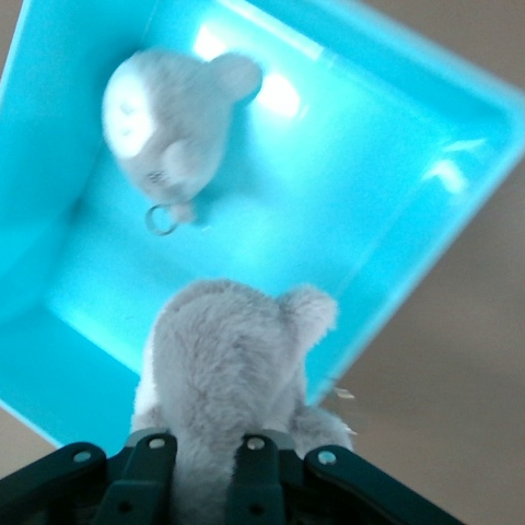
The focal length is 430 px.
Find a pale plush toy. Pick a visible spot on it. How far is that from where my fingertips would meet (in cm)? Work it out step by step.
Where the fingertips would meet: pixel (216, 427), depth ≈ 16.4 cm
Pale plush toy: pixel (167, 101), depth ≈ 23.5 cm
Ahead = object depth − fingertip depth = 23.5 − 16.4 = 7.1 cm
Right of the fingertips ≈ -3.1 cm
Down from the fingertips ≈ -15.4 cm
Distance = √(ahead² + right² + down²) = √(7.1² + (-3.1)² + (-15.4)²) = 17.2 cm
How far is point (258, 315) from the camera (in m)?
0.164
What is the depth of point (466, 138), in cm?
23.9
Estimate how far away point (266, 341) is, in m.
0.154
